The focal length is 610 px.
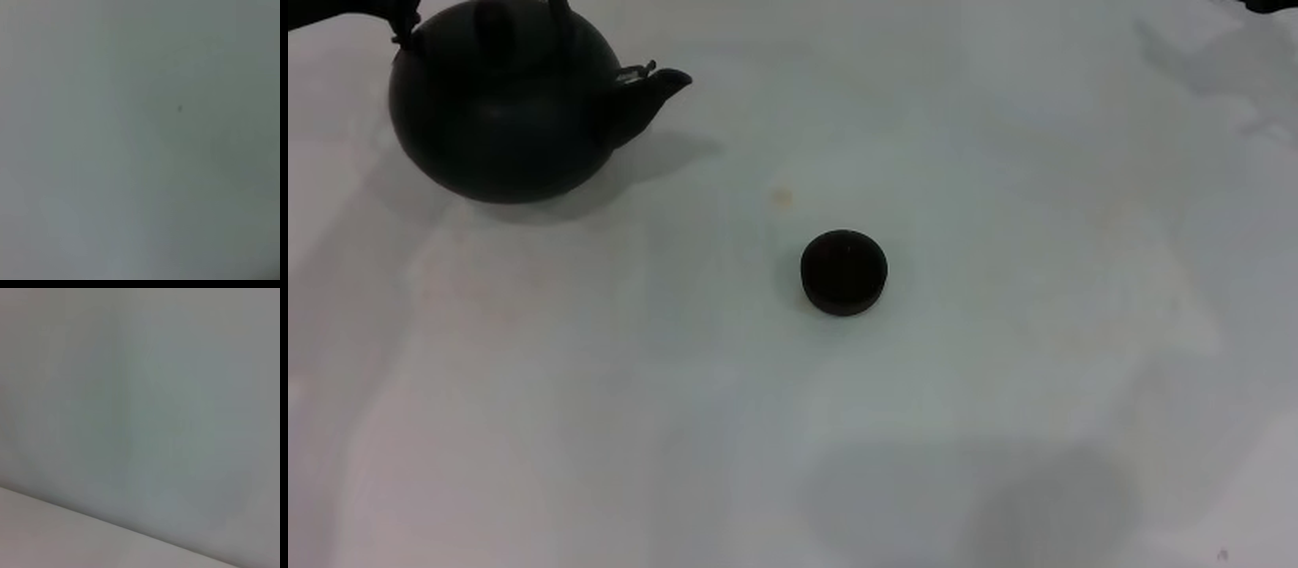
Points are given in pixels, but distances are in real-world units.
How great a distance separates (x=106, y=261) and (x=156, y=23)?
0.149 meters

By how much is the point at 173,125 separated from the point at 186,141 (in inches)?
0.59

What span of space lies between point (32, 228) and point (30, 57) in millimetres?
99

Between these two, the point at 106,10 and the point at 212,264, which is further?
the point at 212,264

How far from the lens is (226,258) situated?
0.423m

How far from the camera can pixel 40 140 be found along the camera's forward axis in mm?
316

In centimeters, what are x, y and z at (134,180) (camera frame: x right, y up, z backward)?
(-0.4, -2.3, -35.5)

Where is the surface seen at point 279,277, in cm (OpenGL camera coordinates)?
(10.5, -10.4, -46.0)

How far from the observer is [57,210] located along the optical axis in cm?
34.0

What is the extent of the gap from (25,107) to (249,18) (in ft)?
0.440

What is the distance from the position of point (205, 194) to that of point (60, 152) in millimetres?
107

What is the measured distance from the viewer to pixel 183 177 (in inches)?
14.63

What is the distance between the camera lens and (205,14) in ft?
1.074

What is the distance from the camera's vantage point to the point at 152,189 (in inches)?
14.36

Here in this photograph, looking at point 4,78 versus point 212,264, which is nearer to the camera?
point 4,78

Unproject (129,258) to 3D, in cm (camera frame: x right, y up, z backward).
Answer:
(-0.6, -7.4, -38.1)

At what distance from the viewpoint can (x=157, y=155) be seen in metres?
0.354

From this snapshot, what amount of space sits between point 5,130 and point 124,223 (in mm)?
101

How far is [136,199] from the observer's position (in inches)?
14.26

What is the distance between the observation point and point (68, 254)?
1.173 ft

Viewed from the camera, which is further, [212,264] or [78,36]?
[212,264]
